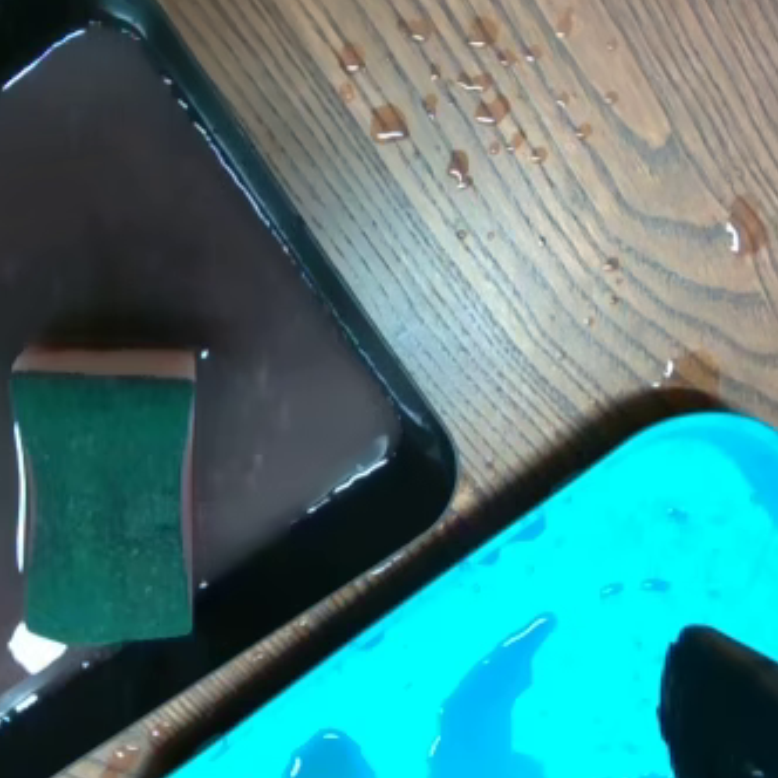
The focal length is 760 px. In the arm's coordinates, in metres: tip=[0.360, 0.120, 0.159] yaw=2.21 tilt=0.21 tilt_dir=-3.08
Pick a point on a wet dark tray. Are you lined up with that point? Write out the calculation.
Wet dark tray: at (33, 200)
Spot straight below the gripper: (232, 357)
Offset right in the image ≈ -0.060 m
Offset up in the image ≈ 0.051 m
Image right, in the arm's axes = (cos(yaw), sin(yaw)) = (cos(2.21), sin(2.21)) = (-0.597, 0.803)
Image up, in the arm's axes = (-sin(yaw), cos(yaw)) = (-0.803, -0.597)
Move = offset right × image right + offset up × image up = -0.060 × (-0.597, 0.803) + 0.051 × (-0.803, -0.597) = (-0.005, -0.079) m
Target = tip + move = (0.360, 0.120) + (-0.005, -0.079) = (0.355, 0.041) m
Distance to move = √((-0.005)² + (-0.079)²) = 0.079 m
Lined up (within 0.02 m)? 0.079 ≥ 0.02, so no
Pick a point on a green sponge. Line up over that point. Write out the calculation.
Green sponge: at (99, 399)
Spot straight below the gripper: (232, 357)
Offset right in the image ≈ -0.039 m
Offset up in the image ≈ -0.004 m
Image right, in the arm's axes = (cos(yaw), sin(yaw)) = (cos(2.21), sin(2.21)) = (-0.597, 0.803)
Image up, in the arm's axes = (-sin(yaw), cos(yaw)) = (-0.803, -0.597)
Move = offset right × image right + offset up × image up = -0.039 × (-0.597, 0.803) + (-0.004) × (-0.803, -0.597) = (0.026, -0.029) m
Target = tip + move = (0.360, 0.120) + (0.026, -0.029) = (0.386, 0.091) m
Distance to move = √(0.026² + (-0.029)²) = 0.039 m
Lined up before the move (within 0.02 m)? 0.039 ≥ 0.02, so no
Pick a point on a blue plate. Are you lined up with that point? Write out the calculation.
Blue plate: at (481, 708)
Spot straight below the gripper: (232, 357)
Offset right in the image ≈ 0.097 m
Offset up in the image ≈ -0.147 m
Image right, in the arm's axes = (cos(yaw), sin(yaw)) = (cos(2.21), sin(2.21)) = (-0.597, 0.803)
Image up, in the arm's axes = (-sin(yaw), cos(yaw)) = (-0.803, -0.597)
Move = offset right × image right + offset up × image up = 0.097 × (-0.597, 0.803) + (-0.147) × (-0.803, -0.597) = (0.060, 0.166) m
Target = tip + move = (0.360, 0.120) + (0.060, 0.166) = (0.420, 0.286) m
Distance to move = √(0.060² + 0.166²) = 0.177 m
Lined up (within 0.02 m)? 0.177 ≥ 0.02, so no
